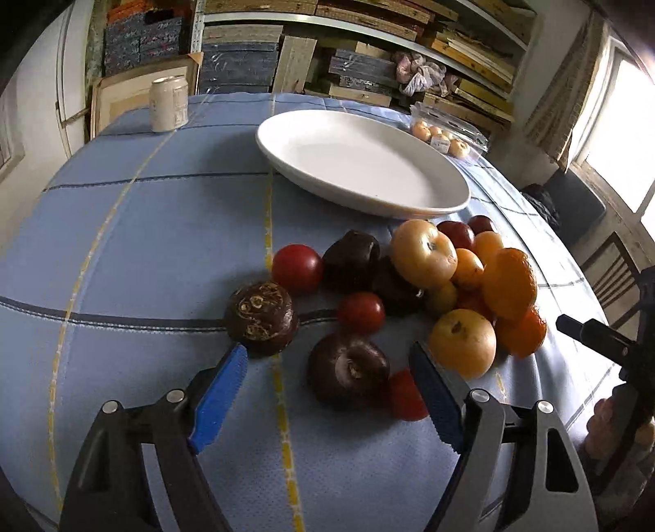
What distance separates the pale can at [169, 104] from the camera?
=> Approx. 0.247 metres
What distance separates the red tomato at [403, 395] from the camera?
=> Approx. 0.113 metres
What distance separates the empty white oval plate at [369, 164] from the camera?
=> Approx. 0.295 metres
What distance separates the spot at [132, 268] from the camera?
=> Approx. 0.142 metres
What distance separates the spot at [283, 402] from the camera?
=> Approx. 0.118 metres
